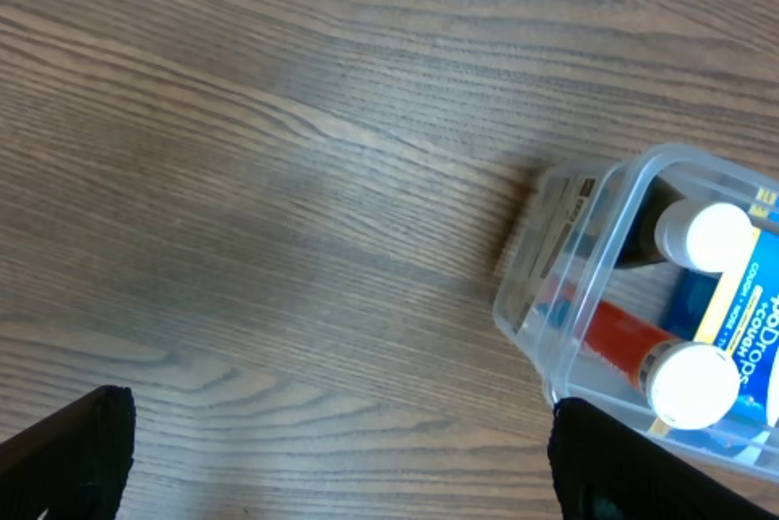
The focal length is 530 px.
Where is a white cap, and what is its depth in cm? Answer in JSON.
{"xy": [703, 230], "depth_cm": 21.2}
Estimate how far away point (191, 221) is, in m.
0.30
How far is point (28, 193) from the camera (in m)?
0.29
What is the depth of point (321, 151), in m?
0.30
